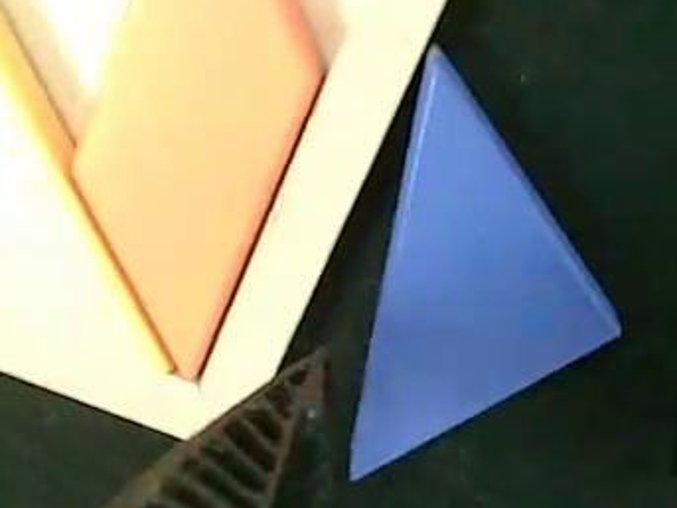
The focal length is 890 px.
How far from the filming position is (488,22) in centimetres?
11.7

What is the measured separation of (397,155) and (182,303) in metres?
0.038

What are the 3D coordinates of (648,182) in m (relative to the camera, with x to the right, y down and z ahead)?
(0.043, -0.010, 0.123)

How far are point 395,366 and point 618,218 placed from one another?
1.54 inches

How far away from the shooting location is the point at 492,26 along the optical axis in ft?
0.383

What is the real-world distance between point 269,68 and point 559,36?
0.038 metres

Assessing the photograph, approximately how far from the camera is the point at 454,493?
0.482 feet

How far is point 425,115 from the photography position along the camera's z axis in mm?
117

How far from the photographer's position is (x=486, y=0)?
0.116 meters

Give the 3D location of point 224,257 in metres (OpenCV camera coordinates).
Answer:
(-0.016, 0.001, 0.127)

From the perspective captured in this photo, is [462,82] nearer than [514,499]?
Yes

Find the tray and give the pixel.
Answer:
(409, 20)

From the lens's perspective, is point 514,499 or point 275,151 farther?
point 514,499

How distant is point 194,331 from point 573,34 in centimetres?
6.8

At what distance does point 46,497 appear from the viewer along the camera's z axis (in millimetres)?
154

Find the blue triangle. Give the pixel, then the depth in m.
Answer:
(476, 277), 0.125 m

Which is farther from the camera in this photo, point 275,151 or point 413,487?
point 413,487

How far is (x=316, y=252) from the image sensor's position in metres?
0.126

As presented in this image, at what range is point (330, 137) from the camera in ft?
0.393
